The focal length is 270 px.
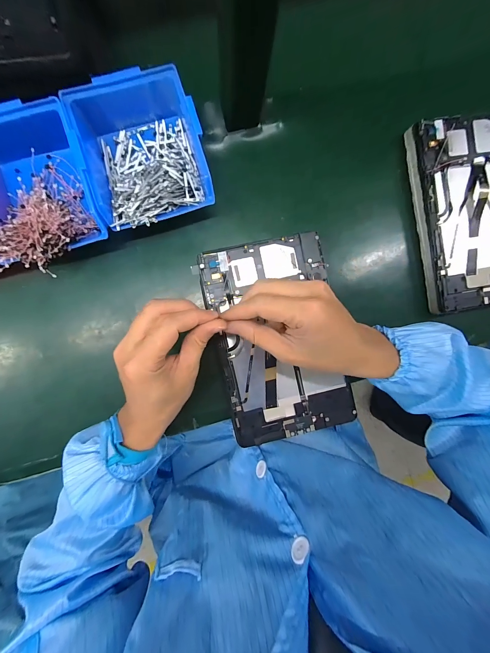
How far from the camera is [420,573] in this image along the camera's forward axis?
213mm

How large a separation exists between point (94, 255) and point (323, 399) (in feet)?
1.115

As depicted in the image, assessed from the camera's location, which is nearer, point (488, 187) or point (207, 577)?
point (207, 577)

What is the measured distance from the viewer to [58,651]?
0.218 m

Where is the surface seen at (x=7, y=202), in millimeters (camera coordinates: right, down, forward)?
(-273, -142, 307)

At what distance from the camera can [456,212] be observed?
343 mm

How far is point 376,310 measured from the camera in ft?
1.204

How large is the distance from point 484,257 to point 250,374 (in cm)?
34.0

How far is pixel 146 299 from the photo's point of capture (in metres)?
0.351

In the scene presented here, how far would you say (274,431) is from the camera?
327 millimetres

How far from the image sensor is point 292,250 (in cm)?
32.8

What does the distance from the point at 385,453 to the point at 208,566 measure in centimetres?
94.3

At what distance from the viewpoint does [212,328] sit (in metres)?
0.235

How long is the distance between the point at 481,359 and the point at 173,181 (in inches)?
16.05

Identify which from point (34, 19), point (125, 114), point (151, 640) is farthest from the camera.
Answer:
point (125, 114)

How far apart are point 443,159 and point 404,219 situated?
0.076 m

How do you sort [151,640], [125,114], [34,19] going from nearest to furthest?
[151,640], [34,19], [125,114]

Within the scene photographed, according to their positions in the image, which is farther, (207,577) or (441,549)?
(207,577)

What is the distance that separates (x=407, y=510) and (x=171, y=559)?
0.233 m

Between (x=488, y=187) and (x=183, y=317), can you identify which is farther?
(x=488, y=187)

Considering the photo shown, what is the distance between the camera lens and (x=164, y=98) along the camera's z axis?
326 mm

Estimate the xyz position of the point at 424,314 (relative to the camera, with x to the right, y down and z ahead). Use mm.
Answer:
(248, -16, 368)

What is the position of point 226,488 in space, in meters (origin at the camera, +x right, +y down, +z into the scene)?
(-0.024, 0.214, 0.352)
